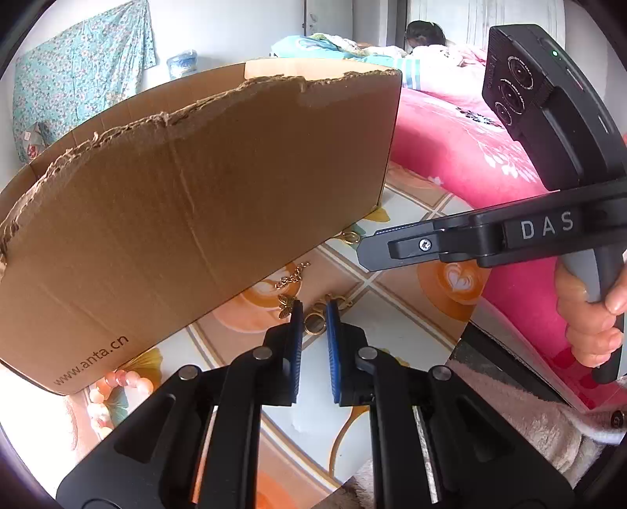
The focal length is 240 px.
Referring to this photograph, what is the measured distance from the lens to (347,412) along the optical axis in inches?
3.69

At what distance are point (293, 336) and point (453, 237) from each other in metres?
0.074

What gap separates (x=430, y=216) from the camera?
187mm

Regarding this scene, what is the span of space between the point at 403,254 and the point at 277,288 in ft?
0.249

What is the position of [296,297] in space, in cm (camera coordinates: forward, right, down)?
(13.9, -1.1, 2.8)

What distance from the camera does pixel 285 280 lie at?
14.7 cm

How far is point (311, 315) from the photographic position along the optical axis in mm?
131

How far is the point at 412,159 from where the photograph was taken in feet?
0.914

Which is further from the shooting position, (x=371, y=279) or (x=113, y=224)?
(x=371, y=279)

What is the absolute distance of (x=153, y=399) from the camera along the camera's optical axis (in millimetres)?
50

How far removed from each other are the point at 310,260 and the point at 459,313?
0.103 m

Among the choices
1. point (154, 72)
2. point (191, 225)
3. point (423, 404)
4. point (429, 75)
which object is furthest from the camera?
point (154, 72)

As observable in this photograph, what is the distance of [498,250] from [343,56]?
0.744 m

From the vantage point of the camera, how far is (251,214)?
109 millimetres

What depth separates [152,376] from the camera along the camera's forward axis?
0.322ft

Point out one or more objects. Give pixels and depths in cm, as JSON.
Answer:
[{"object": "patterned tile-print tabletop", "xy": [396, 325], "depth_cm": 12.5}, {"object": "torn brown cardboard box", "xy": [204, 219], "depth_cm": 9.2}, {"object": "butterfly charm", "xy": [285, 305], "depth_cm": 13.4}]

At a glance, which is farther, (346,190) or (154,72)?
(154,72)

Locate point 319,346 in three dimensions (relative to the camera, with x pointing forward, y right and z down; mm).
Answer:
(118, 2, 51)
